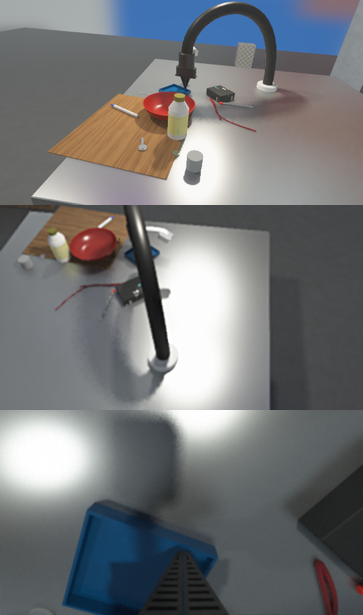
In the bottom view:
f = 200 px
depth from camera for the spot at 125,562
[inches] About 6.5 in from the camera.
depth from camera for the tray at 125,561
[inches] About 6.5 in from the camera.
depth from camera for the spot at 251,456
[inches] About 5.3 in from the camera.
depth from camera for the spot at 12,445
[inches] About 5.1 in from the camera.
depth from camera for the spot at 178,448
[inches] About 5.2 in from the camera.
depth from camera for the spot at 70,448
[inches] About 5.2 in from the camera.
